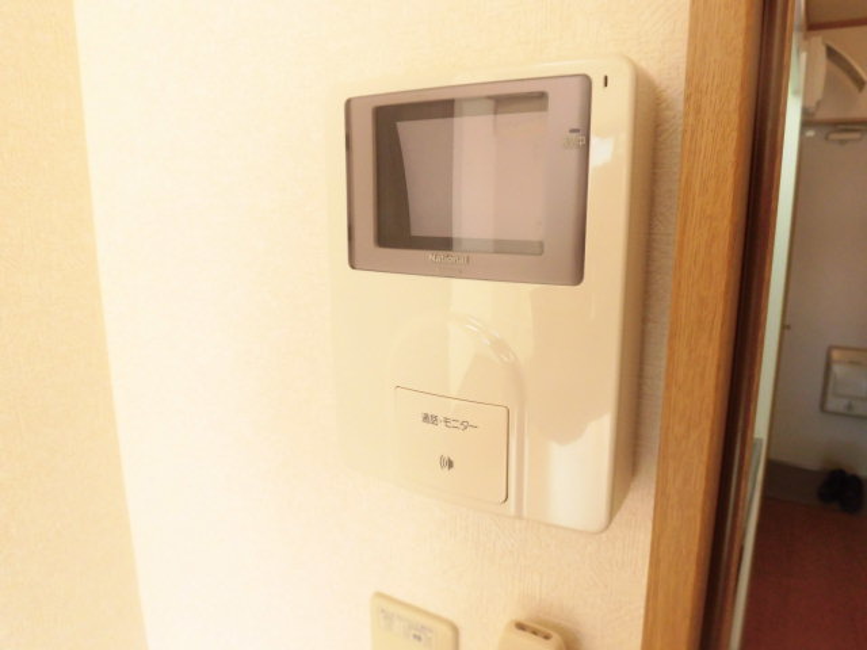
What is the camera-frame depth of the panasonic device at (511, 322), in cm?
30.3
